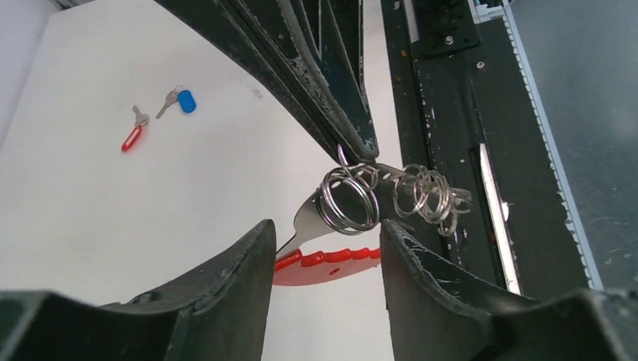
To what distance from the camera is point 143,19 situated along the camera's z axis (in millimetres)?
694

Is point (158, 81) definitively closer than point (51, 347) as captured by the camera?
No

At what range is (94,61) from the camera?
27.15 inches

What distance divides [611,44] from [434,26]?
0.202 metres

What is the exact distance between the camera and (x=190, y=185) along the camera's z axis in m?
0.508

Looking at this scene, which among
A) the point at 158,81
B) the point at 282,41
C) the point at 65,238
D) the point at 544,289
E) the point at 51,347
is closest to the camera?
the point at 51,347

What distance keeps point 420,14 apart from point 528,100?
18.9 centimetres

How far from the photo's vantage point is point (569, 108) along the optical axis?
387mm

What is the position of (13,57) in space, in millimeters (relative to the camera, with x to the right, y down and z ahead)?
(-596, -240, 722)

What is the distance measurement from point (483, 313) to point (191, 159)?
0.522 metres

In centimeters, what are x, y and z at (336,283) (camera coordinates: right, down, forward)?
(1.9, 11.3, 39.3)

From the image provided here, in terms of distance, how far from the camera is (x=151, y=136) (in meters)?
0.568

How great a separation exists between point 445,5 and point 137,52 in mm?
530

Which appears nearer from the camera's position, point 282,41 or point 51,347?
point 51,347

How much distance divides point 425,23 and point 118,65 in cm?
53.7

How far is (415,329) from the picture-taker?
86mm

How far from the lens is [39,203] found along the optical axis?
1.919ft

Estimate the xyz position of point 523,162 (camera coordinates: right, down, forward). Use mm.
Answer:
(219, -19, 378)

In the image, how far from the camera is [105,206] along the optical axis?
54.0 centimetres

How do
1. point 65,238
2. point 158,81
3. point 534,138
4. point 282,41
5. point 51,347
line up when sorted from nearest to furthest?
point 51,347 → point 282,41 → point 534,138 → point 65,238 → point 158,81

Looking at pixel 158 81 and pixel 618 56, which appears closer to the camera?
pixel 618 56

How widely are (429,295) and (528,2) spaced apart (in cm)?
51.9

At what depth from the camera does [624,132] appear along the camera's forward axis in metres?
0.360
